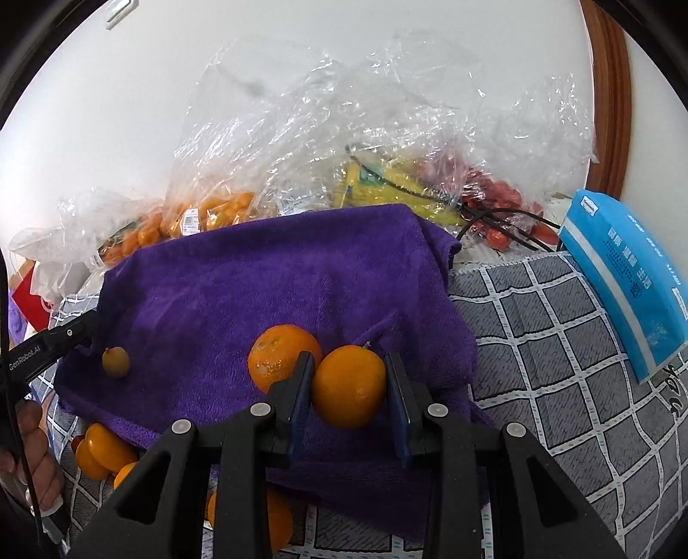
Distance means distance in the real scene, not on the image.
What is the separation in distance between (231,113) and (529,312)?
37.1cm

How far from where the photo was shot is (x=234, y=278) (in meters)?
0.23

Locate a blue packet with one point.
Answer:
[623,275]

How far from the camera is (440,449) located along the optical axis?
0.06 metres

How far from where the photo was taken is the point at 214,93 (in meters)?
0.21

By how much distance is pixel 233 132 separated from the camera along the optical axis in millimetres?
267

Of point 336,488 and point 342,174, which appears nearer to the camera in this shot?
point 336,488

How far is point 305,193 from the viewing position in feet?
0.83

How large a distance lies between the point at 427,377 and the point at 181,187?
37.9cm

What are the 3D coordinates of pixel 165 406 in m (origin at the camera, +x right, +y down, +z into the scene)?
(-0.129, 0.080, 0.140)

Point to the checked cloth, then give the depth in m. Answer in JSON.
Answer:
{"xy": [559, 344], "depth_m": 0.132}

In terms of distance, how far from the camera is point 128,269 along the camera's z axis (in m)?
0.24

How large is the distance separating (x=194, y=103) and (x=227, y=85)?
2.14 inches

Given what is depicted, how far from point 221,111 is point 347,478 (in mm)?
365

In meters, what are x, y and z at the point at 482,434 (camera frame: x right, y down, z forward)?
(0.041, 0.044, 0.066)

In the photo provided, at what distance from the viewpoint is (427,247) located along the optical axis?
172 millimetres

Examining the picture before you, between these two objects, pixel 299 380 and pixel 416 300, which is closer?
pixel 299 380

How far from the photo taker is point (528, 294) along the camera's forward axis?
0.17 m

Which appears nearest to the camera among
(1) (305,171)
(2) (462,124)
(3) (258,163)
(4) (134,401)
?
(4) (134,401)
